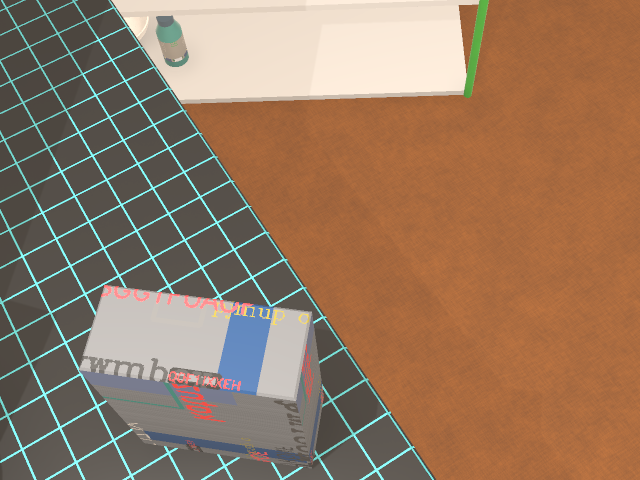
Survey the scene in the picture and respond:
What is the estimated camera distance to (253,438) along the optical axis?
0.303m

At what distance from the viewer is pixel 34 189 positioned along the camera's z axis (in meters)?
0.403

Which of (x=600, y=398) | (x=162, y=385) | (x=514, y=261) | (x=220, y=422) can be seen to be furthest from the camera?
(x=514, y=261)

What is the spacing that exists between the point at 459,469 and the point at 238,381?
1.005 metres

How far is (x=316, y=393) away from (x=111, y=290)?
89mm

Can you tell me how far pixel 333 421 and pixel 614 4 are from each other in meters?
1.480

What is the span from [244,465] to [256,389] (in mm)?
93

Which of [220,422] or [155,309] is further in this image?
[220,422]

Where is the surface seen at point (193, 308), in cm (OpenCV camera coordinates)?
(-4.1, 2.2, 26.8)

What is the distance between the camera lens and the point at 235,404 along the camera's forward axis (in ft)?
0.875

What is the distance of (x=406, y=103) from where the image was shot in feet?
4.952

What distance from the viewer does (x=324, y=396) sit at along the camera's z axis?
1.136 ft

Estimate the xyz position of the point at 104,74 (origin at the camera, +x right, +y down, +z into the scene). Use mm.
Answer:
(-114, -88, 436)

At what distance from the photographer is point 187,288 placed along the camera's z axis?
1.225 ft

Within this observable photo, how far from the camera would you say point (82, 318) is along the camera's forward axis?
369 millimetres

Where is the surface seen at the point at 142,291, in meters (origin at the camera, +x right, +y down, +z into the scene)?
(-0.059, 0.017, 0.272)

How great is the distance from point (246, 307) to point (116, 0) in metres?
1.187

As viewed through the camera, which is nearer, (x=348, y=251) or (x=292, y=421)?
(x=292, y=421)

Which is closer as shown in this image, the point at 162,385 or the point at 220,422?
the point at 162,385

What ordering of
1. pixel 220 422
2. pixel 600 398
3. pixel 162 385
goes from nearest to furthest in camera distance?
pixel 162 385 → pixel 220 422 → pixel 600 398

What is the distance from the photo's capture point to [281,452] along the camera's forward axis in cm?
31.5

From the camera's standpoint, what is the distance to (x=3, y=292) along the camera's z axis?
377mm
